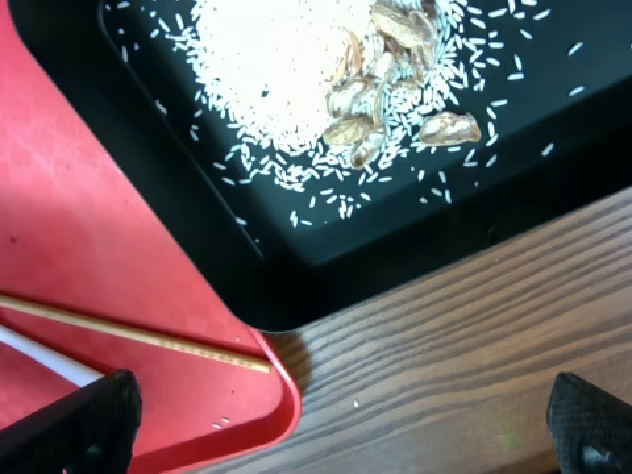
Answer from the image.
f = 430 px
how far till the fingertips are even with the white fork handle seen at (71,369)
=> 15.3 centimetres
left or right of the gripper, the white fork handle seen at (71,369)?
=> left
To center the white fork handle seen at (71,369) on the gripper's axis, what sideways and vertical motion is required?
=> left 18.7 centimetres, down 13.2 centimetres
